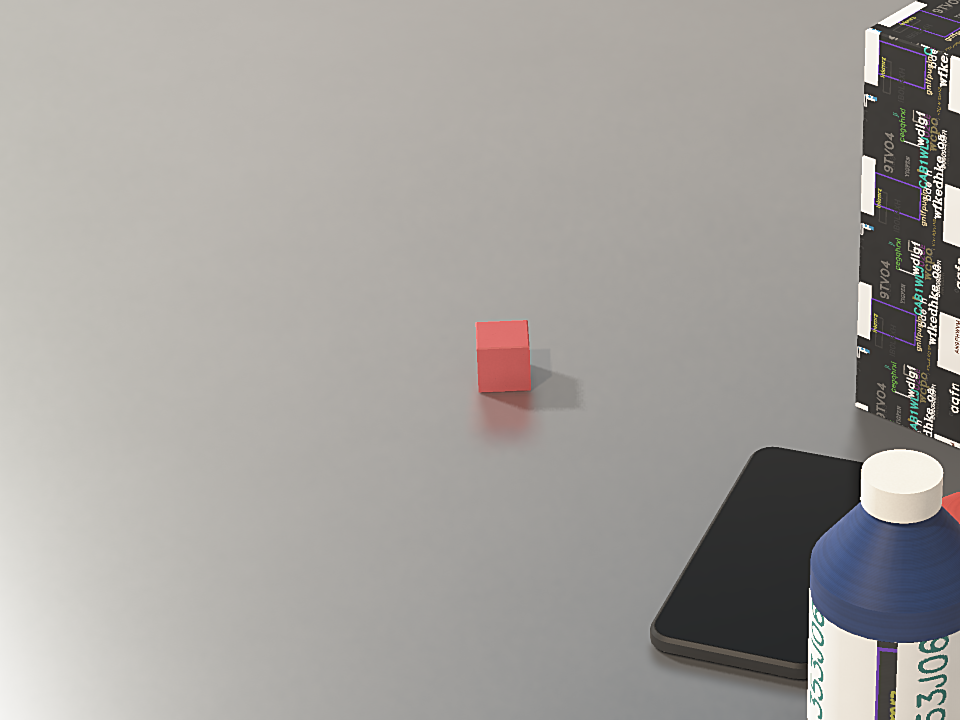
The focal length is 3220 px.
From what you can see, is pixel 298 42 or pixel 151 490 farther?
pixel 298 42

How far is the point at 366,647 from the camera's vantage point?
4.384ft

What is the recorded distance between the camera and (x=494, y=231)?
1636 mm

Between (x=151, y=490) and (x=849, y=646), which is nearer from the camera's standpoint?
(x=849, y=646)

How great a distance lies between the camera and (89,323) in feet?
5.16

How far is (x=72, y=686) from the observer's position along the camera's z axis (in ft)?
4.33

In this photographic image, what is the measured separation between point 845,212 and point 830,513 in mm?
286

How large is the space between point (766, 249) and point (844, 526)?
42.0 centimetres

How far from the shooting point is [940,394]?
1441mm

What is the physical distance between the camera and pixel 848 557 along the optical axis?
1197 millimetres

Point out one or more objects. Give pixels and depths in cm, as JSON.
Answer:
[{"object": "block", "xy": [503, 356], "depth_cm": 149.3}]

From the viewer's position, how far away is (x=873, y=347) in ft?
4.78

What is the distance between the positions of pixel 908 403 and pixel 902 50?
0.570 feet

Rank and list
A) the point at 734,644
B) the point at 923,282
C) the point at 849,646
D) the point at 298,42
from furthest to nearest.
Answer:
the point at 298,42
the point at 923,282
the point at 734,644
the point at 849,646

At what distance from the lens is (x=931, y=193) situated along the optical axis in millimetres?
1395

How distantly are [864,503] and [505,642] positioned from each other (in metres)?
0.20

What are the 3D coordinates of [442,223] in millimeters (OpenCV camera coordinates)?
(-19, -70, 1645)

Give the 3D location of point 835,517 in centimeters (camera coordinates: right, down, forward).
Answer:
(15.3, 6.8, 139.0)
